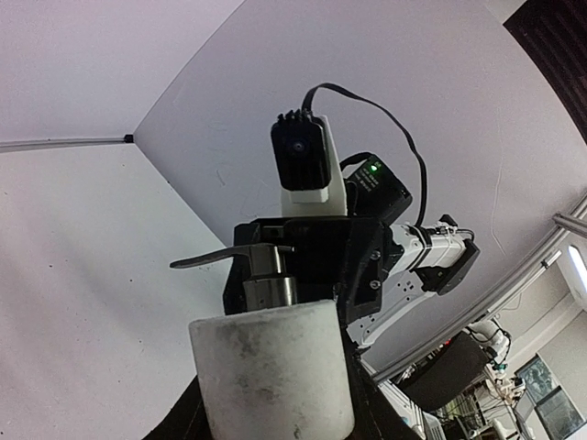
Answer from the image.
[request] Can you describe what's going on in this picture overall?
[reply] A robot arm carrying a camera and black mounting parts reaches in from the right against pale, plain panels. Near the bottom, a scuffed white block-like object with a metal piece and lever on top sits close to the viewer. Behind the panels at the lower right, part of a room with a window and a bright light is visible.
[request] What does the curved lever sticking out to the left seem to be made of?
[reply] It seems to be made of metal.
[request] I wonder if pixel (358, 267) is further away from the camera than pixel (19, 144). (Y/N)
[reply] N
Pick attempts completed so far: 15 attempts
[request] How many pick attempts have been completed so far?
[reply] So far, 15 attempts have been completed.
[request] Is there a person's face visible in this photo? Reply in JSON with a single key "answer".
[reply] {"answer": "no"}
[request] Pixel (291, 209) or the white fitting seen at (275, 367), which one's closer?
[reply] Looks like the white fitting seen at (275, 367).
